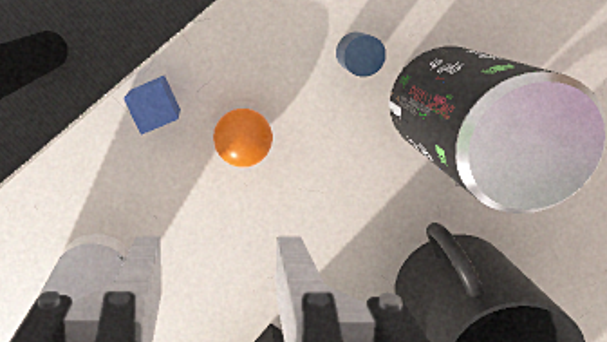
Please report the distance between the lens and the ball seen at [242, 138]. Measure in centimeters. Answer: 32.6 cm.
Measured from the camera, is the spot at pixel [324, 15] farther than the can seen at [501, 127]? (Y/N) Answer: Y.
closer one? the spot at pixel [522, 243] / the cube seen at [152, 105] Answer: The cube seen at [152, 105].
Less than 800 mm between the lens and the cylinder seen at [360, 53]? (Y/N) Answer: Y.
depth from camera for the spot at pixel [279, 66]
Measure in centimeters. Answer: 35.3 cm.
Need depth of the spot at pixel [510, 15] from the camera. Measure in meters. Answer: 0.368 m.
